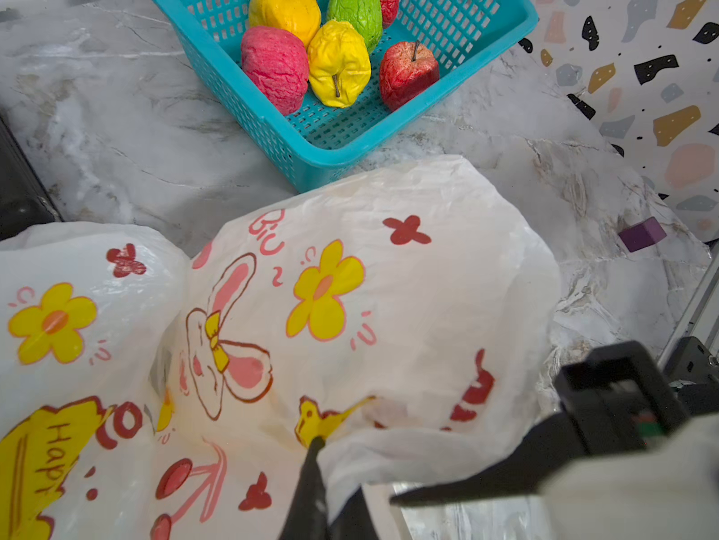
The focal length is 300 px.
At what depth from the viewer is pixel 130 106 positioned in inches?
11.26

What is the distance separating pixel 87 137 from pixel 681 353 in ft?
2.273

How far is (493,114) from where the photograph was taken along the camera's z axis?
457 mm

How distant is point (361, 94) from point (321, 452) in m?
0.391

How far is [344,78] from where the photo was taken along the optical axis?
325 mm

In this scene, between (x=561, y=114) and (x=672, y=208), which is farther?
(x=672, y=208)

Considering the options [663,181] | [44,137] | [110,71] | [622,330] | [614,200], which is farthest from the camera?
[663,181]

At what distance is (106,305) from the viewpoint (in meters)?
0.143

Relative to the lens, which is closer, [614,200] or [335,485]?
[335,485]

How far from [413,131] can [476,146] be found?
0.302 feet

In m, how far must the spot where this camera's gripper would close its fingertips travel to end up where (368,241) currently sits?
0.075

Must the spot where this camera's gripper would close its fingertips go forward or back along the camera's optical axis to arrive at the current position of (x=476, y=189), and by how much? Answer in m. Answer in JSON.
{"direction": "forward", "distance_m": 0.049}

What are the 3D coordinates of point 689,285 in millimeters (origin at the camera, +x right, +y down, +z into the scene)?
(458, 21, 468)

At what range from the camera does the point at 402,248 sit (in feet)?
0.413

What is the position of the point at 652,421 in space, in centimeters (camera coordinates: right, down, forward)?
(9.2, 4.5, 10.3)

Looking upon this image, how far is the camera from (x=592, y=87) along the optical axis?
0.538 meters

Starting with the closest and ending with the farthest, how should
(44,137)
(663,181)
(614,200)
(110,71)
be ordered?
1. (44,137)
2. (110,71)
3. (614,200)
4. (663,181)

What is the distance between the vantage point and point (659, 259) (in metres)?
0.466

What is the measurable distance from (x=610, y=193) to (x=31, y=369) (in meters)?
0.641

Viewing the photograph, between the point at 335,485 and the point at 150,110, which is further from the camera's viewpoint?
the point at 150,110

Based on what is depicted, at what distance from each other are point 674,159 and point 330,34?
55.6 centimetres

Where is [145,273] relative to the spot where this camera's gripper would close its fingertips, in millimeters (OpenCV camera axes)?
(-109, -51, 62)

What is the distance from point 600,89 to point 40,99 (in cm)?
74.5

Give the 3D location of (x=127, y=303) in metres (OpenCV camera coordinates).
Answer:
(-0.123, 0.016, 0.149)

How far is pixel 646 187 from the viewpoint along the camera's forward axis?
51.1 cm

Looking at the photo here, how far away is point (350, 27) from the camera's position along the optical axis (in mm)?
325

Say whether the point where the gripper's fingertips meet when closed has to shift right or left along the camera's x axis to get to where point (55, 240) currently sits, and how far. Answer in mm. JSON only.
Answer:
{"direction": "left", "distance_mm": 150}
